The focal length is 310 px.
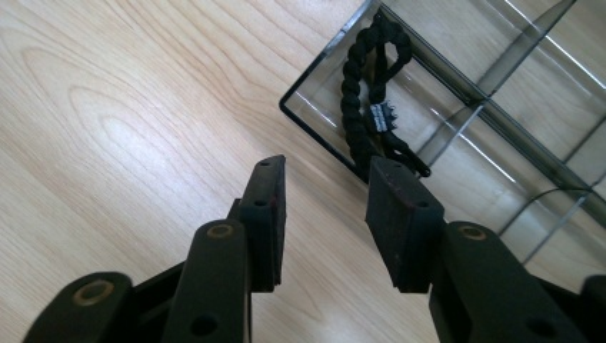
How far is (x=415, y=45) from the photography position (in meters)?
0.151

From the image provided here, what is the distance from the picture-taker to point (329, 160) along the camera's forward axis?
0.509ft

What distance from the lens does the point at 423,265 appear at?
0.077 m

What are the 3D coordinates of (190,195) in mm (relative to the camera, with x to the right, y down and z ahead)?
(-56, 12, 157)

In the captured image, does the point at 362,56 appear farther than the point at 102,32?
No

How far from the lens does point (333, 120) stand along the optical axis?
0.154 m

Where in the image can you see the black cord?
(365,92)

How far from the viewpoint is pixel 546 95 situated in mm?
152

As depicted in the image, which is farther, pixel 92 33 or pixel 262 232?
pixel 92 33

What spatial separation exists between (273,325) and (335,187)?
0.254ft

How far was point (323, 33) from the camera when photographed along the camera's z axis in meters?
0.153

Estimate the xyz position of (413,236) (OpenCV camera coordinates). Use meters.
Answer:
(0.027, 0.016, 0.074)

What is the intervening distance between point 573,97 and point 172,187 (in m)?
0.204

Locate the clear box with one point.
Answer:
[499,107]

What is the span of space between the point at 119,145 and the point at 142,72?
0.038 meters

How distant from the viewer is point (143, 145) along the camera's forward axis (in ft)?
0.512

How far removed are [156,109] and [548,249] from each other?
0.210 metres

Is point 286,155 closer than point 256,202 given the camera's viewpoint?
No

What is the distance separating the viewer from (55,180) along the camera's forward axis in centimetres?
15.7
